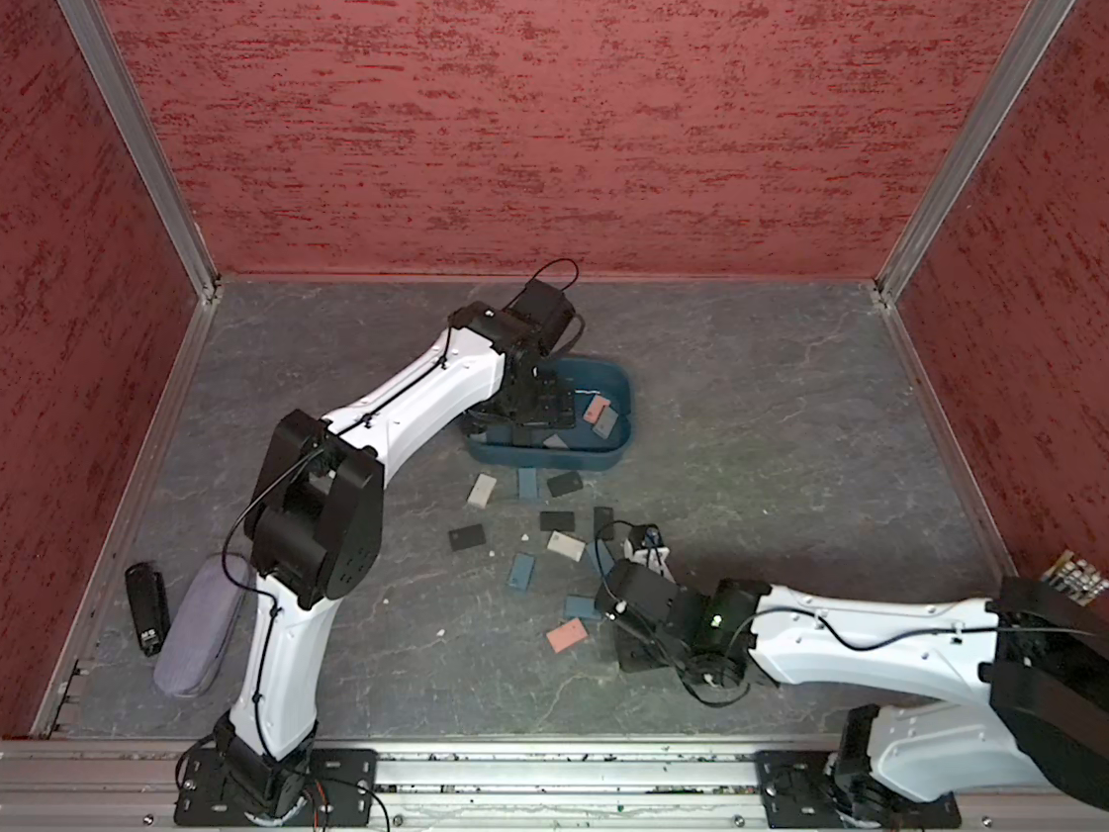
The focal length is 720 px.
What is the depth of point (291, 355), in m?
1.14
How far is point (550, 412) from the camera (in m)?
0.84
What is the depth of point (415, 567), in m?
0.91
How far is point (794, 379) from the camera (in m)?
1.11
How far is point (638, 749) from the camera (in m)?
0.79
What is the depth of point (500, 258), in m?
1.23
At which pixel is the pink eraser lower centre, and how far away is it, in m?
(569, 634), 0.856 m
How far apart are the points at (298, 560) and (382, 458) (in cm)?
10.0
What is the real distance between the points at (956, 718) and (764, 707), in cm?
28.6
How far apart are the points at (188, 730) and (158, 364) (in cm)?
56.1
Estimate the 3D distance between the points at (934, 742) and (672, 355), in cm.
64.7
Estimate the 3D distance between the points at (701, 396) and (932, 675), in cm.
62.9
